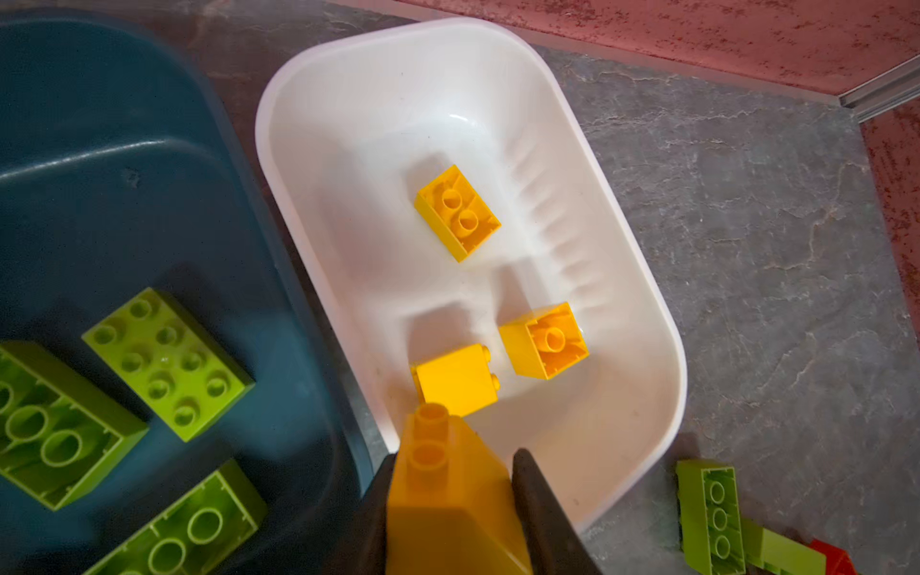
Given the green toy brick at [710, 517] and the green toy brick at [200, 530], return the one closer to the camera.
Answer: green toy brick at [200, 530]
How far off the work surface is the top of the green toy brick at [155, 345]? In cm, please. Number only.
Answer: 2.6
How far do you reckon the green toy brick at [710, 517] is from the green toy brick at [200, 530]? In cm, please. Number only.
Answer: 30.6
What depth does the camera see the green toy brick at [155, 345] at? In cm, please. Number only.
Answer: 15.1
